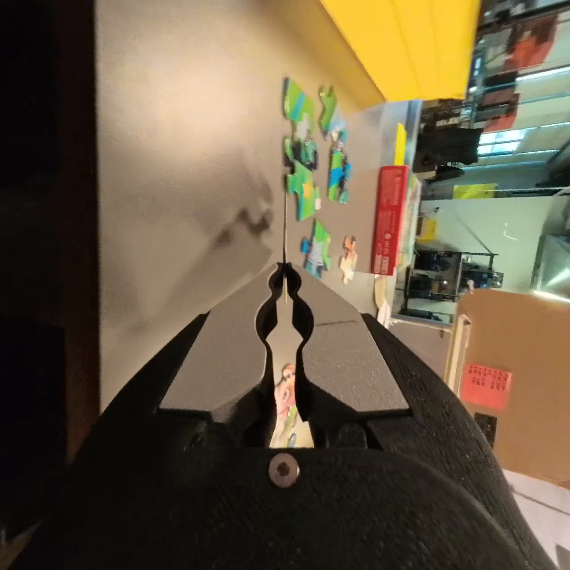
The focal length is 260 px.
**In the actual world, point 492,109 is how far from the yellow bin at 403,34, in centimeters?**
Just about 513.0 cm.

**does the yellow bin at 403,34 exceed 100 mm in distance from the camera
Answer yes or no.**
yes

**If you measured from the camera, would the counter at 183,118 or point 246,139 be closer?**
The counter at 183,118, by the look of it.

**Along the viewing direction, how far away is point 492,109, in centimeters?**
Depth: 380.8 cm.

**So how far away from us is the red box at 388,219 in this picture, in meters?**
Roughly 0.444 m.

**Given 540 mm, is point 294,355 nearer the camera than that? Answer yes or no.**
yes

